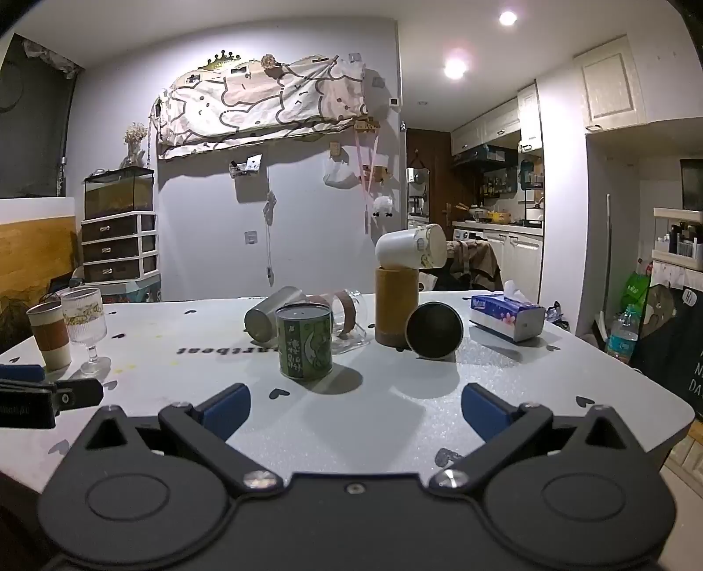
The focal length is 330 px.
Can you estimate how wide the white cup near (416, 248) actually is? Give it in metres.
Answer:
0.057 meters
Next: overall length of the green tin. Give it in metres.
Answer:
0.098 meters
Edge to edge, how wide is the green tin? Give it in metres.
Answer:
0.064 meters
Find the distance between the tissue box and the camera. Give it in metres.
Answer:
0.467 meters
